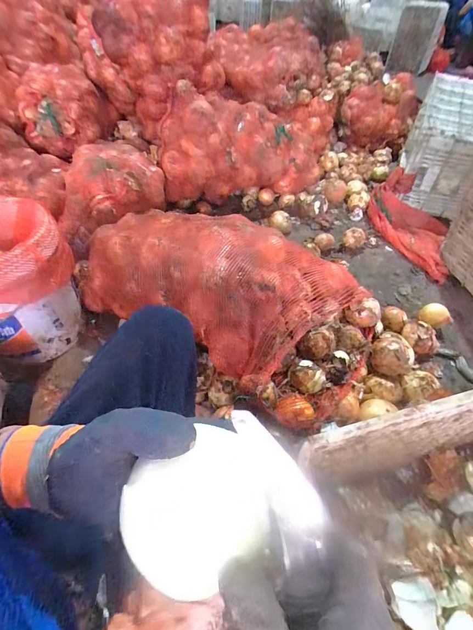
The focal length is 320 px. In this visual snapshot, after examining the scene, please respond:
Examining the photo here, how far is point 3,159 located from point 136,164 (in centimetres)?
43.0

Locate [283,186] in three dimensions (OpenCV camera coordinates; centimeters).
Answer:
(20.1, -55.1, 136.9)

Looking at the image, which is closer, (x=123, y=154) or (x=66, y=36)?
(x=123, y=154)

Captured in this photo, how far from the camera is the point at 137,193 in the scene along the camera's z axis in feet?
3.267

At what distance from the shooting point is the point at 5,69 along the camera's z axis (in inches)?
52.07

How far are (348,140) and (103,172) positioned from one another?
4.487 feet

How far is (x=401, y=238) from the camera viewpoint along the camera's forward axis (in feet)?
3.965

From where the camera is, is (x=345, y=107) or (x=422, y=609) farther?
(x=345, y=107)

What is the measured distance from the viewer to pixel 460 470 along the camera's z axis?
65.3 cm

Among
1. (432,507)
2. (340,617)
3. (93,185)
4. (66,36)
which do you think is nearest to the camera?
(340,617)

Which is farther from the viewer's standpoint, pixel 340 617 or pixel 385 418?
pixel 385 418

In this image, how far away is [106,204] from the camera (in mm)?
982

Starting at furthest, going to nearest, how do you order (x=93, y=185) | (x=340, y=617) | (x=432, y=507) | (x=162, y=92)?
(x=162, y=92) > (x=93, y=185) > (x=432, y=507) > (x=340, y=617)

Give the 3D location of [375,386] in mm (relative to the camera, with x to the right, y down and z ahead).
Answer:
(322, 166, 740)

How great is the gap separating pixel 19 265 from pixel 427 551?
0.897 m

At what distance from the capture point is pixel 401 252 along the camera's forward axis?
1.183 metres

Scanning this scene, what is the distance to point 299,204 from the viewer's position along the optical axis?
4.464 ft

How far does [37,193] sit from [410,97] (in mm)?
1868

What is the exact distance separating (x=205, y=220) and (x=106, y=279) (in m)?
0.292

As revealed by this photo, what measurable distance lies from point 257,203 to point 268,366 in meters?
0.965

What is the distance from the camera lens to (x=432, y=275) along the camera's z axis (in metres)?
1.118

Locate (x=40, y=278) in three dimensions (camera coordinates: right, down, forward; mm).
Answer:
(-424, -80, 693)

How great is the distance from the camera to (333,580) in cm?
15.2
